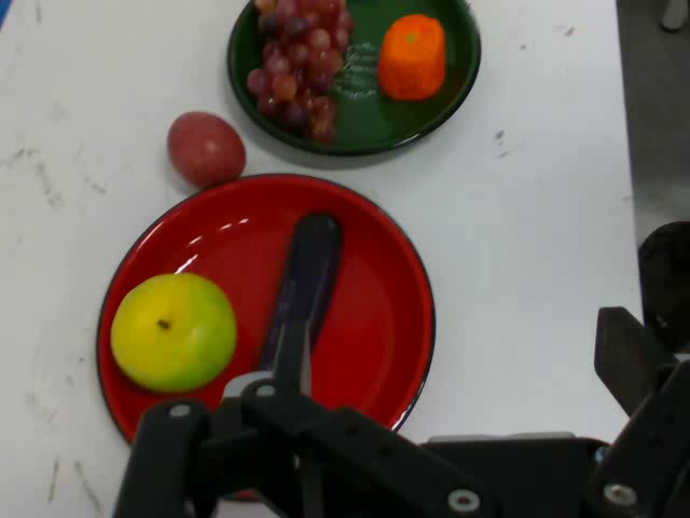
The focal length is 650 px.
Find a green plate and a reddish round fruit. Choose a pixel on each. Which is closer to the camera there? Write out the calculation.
Green plate: at (374, 123), depth ≈ 57.0 cm
Reddish round fruit: at (207, 151), depth ≈ 51.3 cm
Depths: 51.3 < 57.0
Closer: reddish round fruit
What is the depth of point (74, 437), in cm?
46.9
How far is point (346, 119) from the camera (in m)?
0.57
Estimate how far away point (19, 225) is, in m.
0.54
